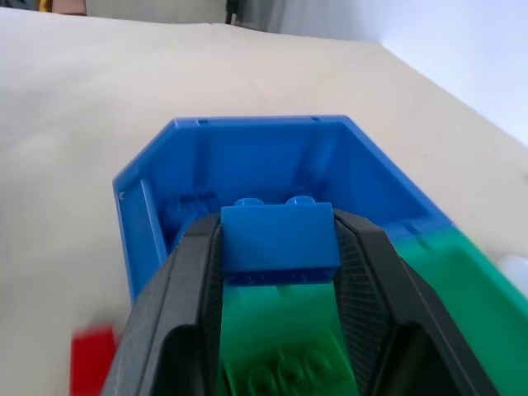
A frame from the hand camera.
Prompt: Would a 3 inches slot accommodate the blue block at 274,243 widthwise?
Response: Yes.

